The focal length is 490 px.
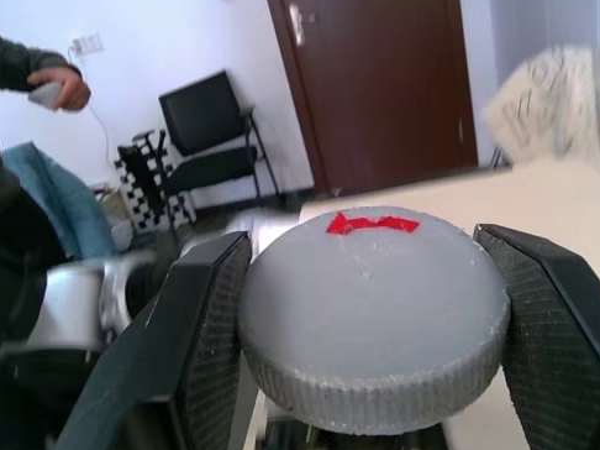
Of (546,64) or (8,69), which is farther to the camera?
(546,64)

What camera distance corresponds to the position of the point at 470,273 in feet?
0.285

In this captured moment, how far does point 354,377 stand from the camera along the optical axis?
7.2 cm

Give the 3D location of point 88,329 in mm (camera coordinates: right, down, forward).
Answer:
(-131, 65, 312)

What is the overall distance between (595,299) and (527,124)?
1458 mm

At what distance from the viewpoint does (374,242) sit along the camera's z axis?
0.318 feet

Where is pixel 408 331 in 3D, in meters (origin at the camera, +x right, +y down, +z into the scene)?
(0.017, 0.017, 0.077)

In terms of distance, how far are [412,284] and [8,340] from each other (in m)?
0.307

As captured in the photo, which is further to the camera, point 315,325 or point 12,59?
point 12,59

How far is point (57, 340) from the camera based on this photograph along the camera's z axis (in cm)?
30.4

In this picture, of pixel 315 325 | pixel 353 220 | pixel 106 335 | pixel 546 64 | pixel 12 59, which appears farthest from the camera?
pixel 546 64

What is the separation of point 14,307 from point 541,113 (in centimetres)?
136.0

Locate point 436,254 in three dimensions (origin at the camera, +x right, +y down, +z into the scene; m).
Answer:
(0.026, 0.005, 0.092)

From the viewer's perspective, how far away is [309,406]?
0.247 ft

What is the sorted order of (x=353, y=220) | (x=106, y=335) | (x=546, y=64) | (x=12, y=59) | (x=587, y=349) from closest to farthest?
1. (x=587, y=349)
2. (x=353, y=220)
3. (x=106, y=335)
4. (x=12, y=59)
5. (x=546, y=64)

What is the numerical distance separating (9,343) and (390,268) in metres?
0.301

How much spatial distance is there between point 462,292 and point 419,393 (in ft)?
0.068

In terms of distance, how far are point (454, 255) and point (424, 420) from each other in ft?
0.104

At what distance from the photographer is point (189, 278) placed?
0.250 feet

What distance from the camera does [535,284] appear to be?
0.248 ft

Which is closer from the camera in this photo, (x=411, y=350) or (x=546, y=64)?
(x=411, y=350)

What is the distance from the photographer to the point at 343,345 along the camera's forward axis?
7.7 cm

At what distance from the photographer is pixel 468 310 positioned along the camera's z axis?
0.262 feet
